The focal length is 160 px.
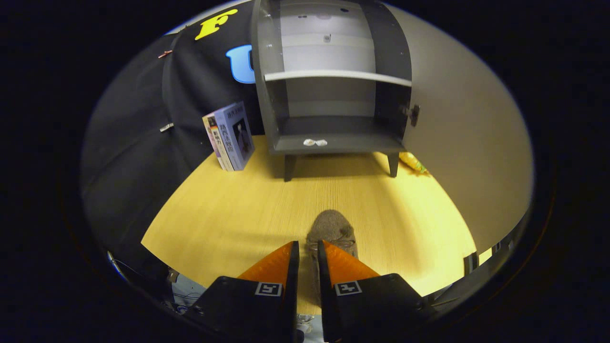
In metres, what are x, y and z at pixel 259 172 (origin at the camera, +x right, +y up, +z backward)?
(-0.163, 0.021, -0.502)

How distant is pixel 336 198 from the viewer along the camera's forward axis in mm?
382

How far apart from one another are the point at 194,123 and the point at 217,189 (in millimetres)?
576

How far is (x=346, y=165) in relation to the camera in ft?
1.65

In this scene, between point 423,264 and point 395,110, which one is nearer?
point 423,264

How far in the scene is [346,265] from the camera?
0.10 m

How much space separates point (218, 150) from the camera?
464 millimetres

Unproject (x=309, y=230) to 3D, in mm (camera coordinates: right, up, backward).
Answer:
(1, -126, -310)

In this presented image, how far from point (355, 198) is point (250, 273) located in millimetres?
335

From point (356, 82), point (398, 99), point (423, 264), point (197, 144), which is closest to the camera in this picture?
point (423, 264)

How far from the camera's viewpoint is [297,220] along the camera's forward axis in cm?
33.3

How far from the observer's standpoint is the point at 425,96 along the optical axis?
0.21 meters

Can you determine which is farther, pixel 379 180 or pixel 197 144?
pixel 197 144

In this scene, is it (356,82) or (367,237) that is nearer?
(367,237)

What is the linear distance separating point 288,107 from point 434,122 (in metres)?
0.50

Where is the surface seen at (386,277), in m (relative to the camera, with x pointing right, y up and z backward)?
(0.046, -0.068, -0.065)

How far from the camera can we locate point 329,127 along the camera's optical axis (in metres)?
0.46

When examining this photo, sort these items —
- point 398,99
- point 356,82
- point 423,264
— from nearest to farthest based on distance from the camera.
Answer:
point 423,264, point 398,99, point 356,82

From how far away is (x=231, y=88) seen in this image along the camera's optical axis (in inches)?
22.87

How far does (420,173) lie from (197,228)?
70.5 cm

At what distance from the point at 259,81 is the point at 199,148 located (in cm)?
77.4

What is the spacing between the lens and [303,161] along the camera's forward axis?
0.54 meters

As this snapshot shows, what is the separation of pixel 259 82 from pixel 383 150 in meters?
0.33
